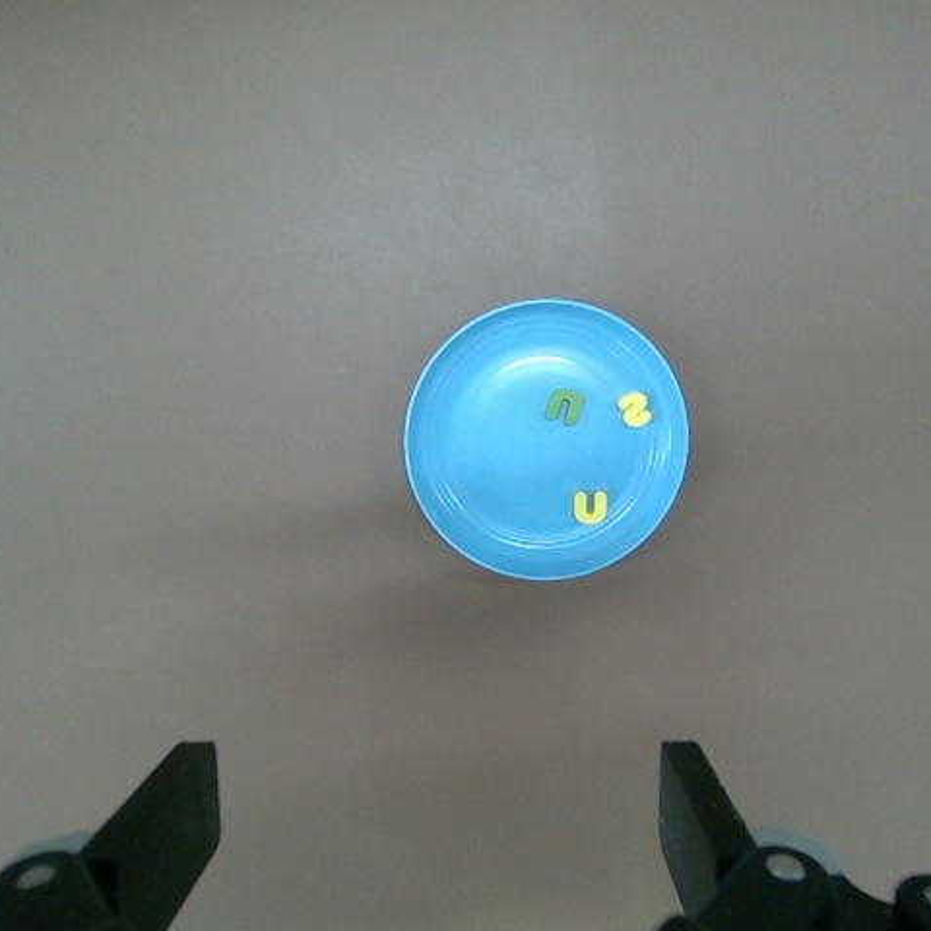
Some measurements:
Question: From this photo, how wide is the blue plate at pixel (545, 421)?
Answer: 0.197m.

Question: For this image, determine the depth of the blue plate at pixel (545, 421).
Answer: 0.539m.

